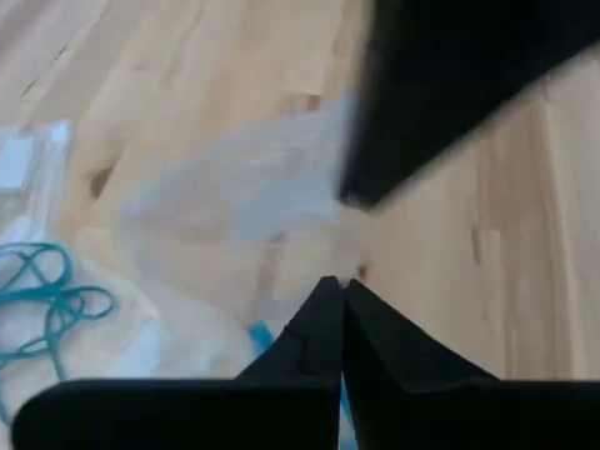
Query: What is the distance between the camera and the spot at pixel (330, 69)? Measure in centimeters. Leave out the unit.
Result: 33.4
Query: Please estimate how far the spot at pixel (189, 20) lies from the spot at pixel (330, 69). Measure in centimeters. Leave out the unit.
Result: 14.3
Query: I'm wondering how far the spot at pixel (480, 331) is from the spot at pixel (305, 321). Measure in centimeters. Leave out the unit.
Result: 18.4
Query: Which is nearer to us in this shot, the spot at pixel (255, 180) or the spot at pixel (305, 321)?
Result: spot at pixel (305, 321)
